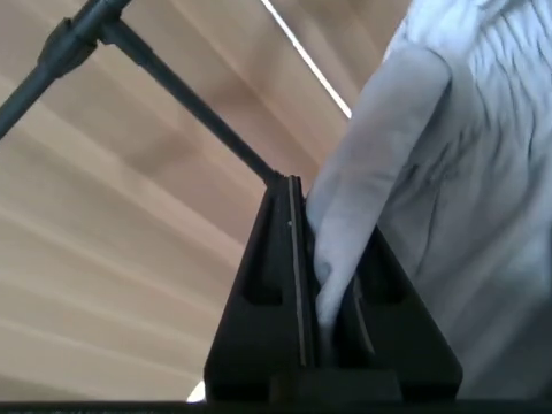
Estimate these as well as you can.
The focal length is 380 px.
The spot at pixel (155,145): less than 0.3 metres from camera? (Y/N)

N.

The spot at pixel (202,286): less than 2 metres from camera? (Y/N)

Y.

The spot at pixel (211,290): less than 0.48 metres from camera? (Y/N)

N.

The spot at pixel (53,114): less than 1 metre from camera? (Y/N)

Y.

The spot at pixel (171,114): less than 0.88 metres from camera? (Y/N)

Y.

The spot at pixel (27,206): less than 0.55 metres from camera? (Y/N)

N.

